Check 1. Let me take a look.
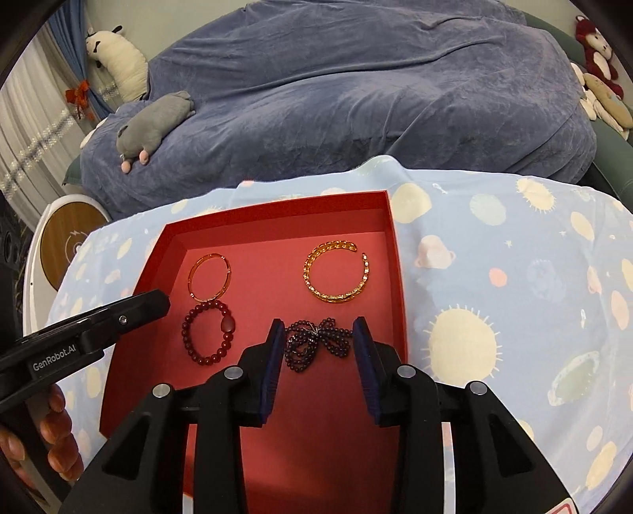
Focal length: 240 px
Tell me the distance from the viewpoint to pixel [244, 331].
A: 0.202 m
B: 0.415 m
A: 0.202 m
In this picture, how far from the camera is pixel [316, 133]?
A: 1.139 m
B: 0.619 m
B: 0.619 m
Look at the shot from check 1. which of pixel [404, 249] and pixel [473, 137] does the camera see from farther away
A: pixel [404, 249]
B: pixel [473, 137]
B: pixel [473, 137]
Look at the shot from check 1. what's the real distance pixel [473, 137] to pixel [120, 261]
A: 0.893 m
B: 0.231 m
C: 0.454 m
A: 0.893 m
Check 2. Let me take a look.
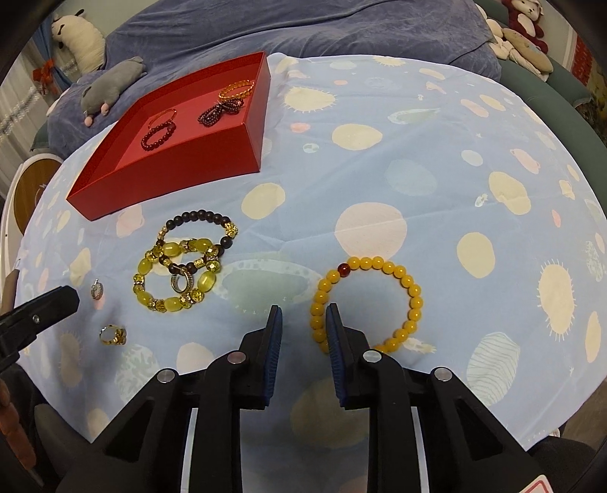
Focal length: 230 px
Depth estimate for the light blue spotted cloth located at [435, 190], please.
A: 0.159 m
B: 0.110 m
A: 0.159 m
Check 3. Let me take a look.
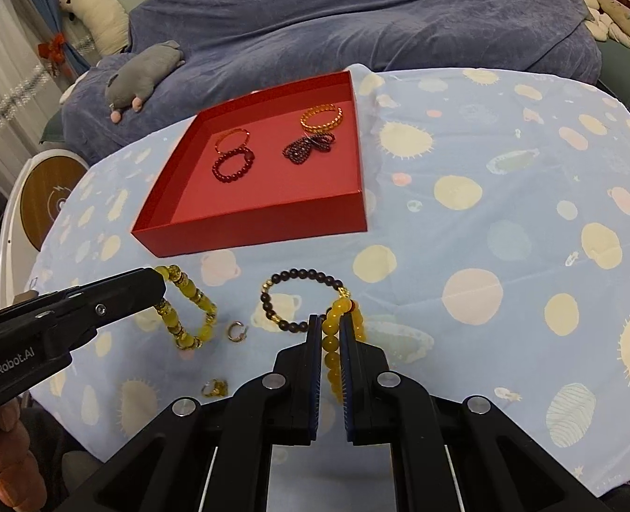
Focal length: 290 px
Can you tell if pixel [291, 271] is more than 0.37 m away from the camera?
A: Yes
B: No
B: No
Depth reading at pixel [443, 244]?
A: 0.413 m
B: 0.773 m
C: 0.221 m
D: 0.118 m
C: 0.221 m
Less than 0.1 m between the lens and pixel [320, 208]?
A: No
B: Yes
A: No
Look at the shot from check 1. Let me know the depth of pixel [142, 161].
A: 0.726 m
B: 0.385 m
A: 0.726 m
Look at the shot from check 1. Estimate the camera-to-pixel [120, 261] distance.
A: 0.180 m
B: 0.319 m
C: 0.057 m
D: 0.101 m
B: 0.319 m
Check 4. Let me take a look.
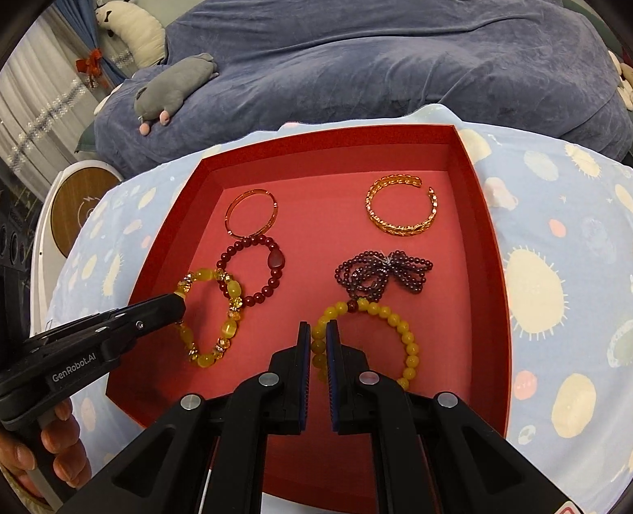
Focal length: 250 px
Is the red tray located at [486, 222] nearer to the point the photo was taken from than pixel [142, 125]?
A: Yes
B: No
A: Yes
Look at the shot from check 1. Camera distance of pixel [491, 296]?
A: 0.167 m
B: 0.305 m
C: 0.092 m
A: 0.167 m
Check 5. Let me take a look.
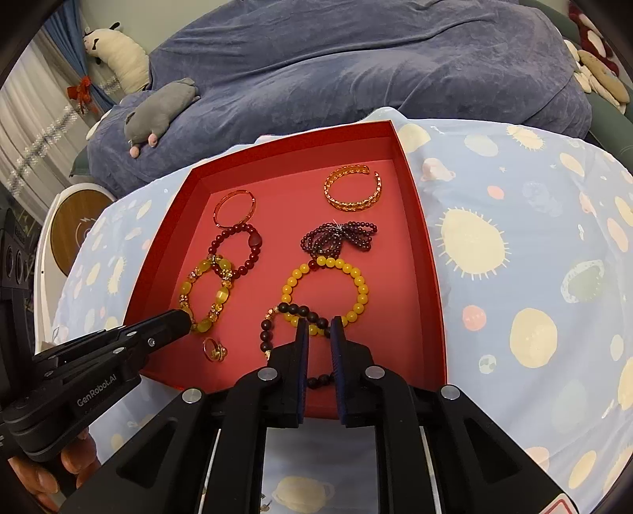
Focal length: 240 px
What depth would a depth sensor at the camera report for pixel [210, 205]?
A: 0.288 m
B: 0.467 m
A: 0.288 m
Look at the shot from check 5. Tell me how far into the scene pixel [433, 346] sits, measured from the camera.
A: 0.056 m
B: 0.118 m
B: 0.118 m
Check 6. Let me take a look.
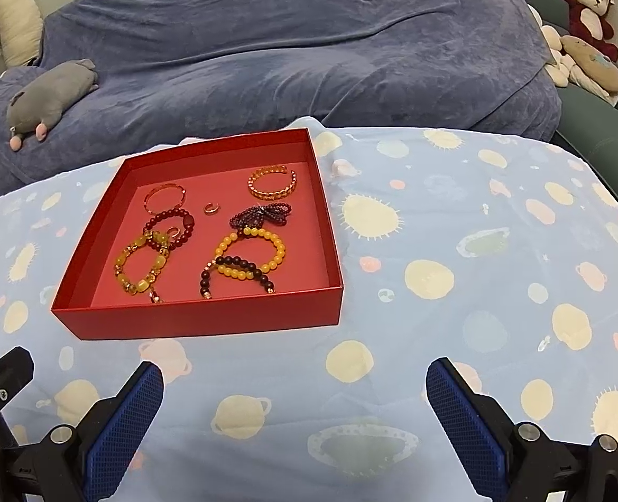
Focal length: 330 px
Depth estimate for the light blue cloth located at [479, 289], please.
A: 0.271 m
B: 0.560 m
A: 0.271 m
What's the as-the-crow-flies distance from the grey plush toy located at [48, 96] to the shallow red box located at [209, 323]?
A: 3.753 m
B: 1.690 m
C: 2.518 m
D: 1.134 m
D: 1.134 m
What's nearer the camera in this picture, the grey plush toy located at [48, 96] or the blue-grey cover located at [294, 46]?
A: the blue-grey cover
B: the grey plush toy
B: the grey plush toy
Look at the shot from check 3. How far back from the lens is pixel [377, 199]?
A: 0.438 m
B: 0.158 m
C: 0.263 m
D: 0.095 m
C: 0.263 m
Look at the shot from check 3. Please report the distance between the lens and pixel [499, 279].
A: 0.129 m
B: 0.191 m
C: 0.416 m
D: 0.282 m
B: 0.191 m
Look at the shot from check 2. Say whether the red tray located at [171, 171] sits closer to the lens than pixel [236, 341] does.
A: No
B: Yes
A: No
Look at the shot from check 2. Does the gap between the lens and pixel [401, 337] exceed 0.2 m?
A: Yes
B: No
B: No
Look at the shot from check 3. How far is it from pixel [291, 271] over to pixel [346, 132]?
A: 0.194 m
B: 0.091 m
A: 0.194 m
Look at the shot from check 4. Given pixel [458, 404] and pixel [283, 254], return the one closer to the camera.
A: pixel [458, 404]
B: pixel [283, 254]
A: pixel [458, 404]
